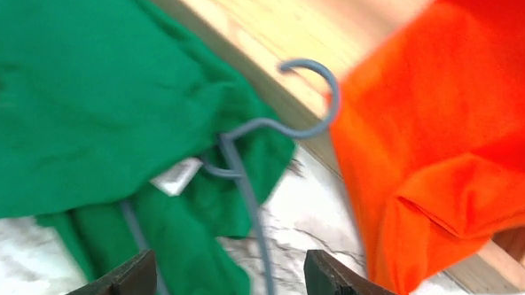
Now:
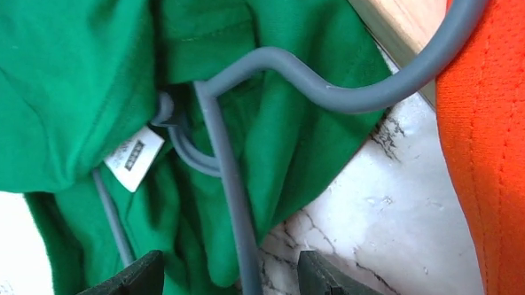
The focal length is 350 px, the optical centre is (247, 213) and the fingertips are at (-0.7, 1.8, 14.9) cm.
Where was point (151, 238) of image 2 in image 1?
[186, 224]
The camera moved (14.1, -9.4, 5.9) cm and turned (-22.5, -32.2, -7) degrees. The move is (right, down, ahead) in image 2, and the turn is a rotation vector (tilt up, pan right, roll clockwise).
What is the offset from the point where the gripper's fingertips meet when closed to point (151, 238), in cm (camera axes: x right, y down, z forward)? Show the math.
In image 1: (186, 224)
Lens distortion: small
Corrected for the turn = (186, 224) rotated by (22.5, 32.2, 7) degrees = (405, 77)
Shift in x = 405 - 151 = 254 px
Pixels from centre = 405 - 247 = 158 px
Depth = (focal length * move right - pixels from centre * move ahead) / shift = (350 * 14.1 - 158 * 5.9) / 254 = (4935 - 932.2) / 254 = 4002.8 / 254 = 15.8 cm
Right of the camera = (x - centre x) * depth / focal length = (151 - 247) * 15.8 / 350 = -4.3 cm
Down from the camera = (y - centre y) * depth / focal length = (238 - 213) * 15.8 / 350 = 1.1 cm
From the fingertips = (right, down, depth) - fingertips = (-4.3, 1.1, 15.8) - (-0.7, 1.8, 14.9) = (-3.6, -0.7, 0.9) cm
Is that point where the fingertips would close? maybe
